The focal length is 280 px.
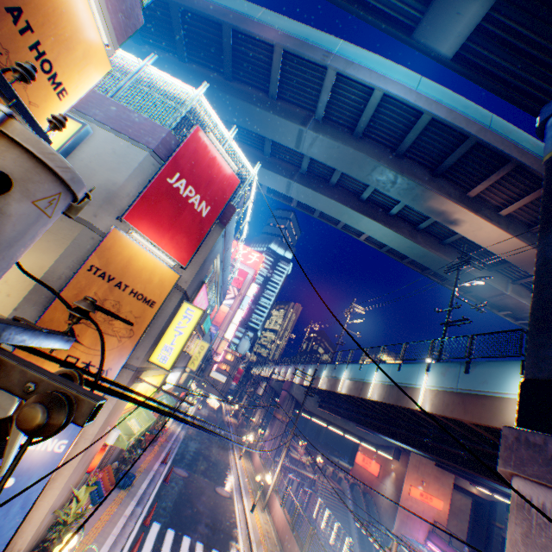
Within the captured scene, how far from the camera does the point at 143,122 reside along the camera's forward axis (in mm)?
9055

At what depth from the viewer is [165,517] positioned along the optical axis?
13.3 meters

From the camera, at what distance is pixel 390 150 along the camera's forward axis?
19.4 meters

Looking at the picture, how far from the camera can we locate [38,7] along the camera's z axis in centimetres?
412

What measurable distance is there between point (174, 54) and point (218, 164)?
53.6 feet

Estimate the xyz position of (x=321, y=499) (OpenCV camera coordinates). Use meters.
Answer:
(5.33, 26.33, 32.47)

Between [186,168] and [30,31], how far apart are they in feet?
17.7

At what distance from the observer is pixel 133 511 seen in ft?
41.0

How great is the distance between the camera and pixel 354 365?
23016 mm

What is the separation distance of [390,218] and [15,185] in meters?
25.9

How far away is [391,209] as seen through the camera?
2412 centimetres

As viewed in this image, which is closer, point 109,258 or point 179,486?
point 109,258

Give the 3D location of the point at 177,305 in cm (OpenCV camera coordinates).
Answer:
(-364, 110, 1017)

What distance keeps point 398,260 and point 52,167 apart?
31610 mm

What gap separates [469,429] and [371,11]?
22.0 m

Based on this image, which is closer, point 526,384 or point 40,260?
point 40,260

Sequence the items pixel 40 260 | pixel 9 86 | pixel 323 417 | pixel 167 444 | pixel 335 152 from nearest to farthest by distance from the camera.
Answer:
pixel 9 86 → pixel 40 260 → pixel 335 152 → pixel 167 444 → pixel 323 417

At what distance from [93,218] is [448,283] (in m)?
32.1

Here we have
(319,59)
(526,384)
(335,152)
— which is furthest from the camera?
(335,152)

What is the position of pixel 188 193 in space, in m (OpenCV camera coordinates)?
(-3.07, -2.89, 9.67)

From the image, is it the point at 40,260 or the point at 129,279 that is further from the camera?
the point at 129,279

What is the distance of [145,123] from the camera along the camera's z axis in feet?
29.7

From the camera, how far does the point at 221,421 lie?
43562 mm
